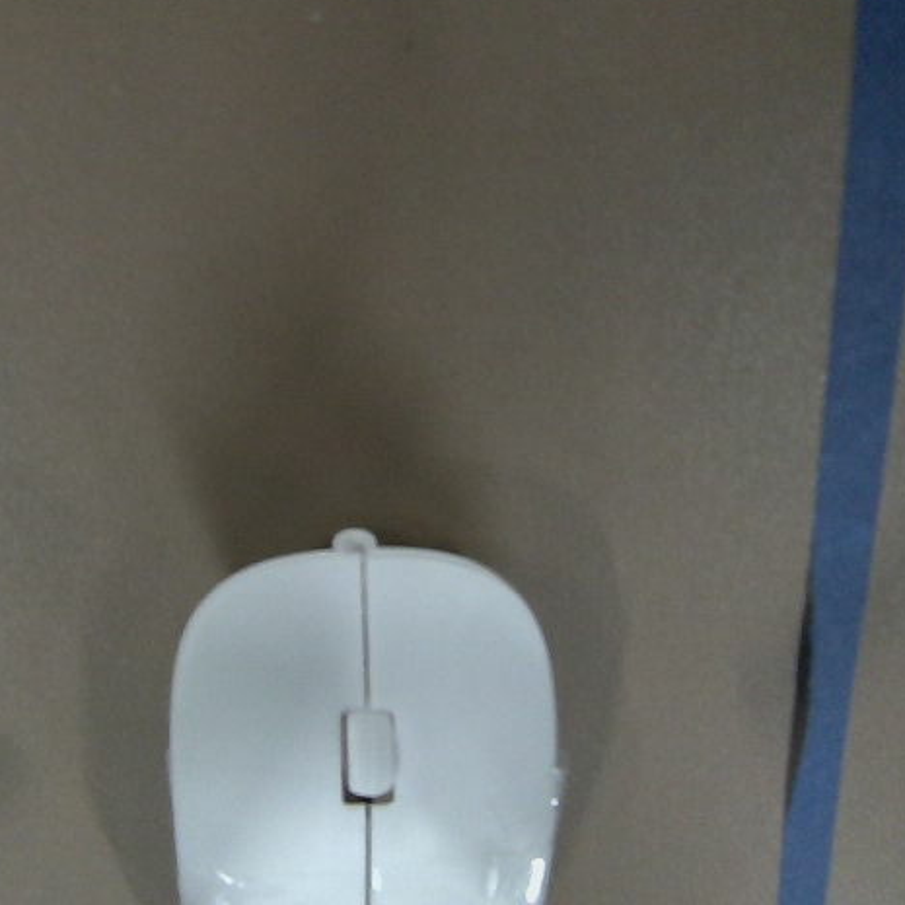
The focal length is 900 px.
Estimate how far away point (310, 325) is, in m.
0.120
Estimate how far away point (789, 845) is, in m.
0.175
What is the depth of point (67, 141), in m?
0.108
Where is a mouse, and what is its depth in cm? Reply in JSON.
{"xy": [366, 711], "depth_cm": 12.8}
